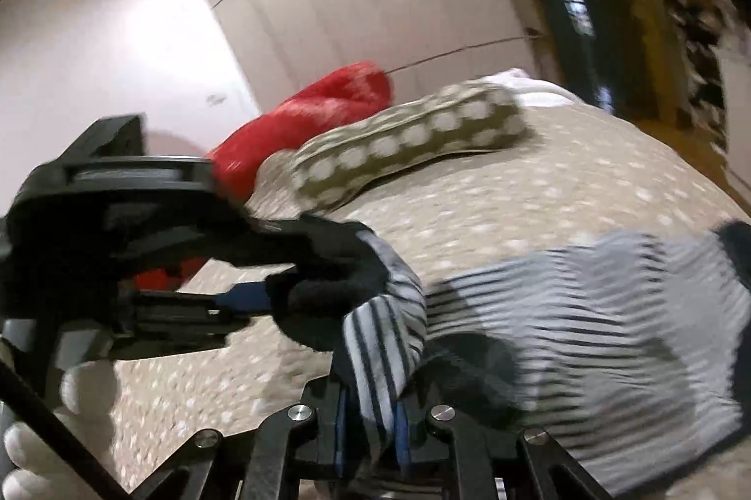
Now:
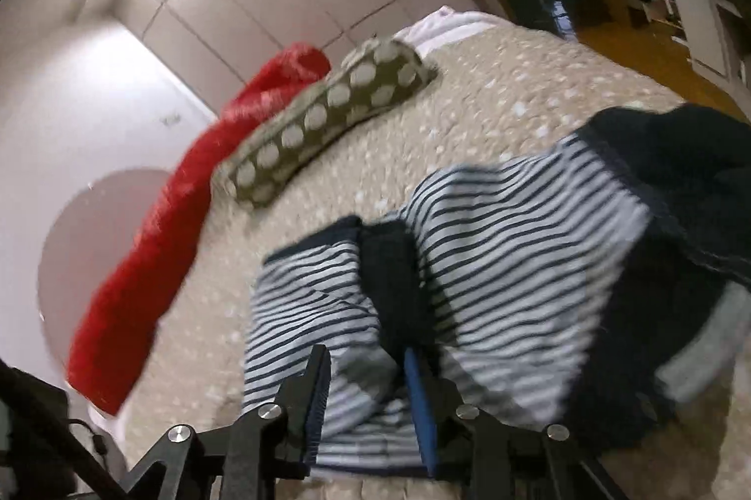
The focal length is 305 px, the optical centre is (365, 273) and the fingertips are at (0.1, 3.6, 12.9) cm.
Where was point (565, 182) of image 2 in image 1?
[712, 269]
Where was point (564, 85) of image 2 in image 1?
[675, 184]
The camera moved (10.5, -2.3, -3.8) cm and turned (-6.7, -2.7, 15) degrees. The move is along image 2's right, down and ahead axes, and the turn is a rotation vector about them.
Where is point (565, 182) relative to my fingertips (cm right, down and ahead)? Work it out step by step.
In image 1: (712, 269)
Lens distortion: too large to triangulate
Depth by eye ~ 11.1 cm
Right of the camera ~ 9.0 cm
Down from the camera ~ -4.1 cm
From the fingertips = (right, down, depth) - fingertips = (9.0, -4.1, 11.1) - (0.1, 3.6, 12.9) = (8.9, -7.7, -1.8) cm
Would closing now pinch that exact spot? no
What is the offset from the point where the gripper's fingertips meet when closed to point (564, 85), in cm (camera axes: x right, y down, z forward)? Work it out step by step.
In image 1: (675, 184)
Lens distortion: too large to triangulate
Depth by eye ~ 17.2 cm
Right of the camera ~ 16.2 cm
Down from the camera ~ -15.3 cm
From the fingertips = (right, down, depth) - fingertips = (16.2, -15.3, 17.2) - (0.1, 3.6, 12.9) = (16.1, -18.9, 4.3) cm
Would closing now pinch that exact spot? no
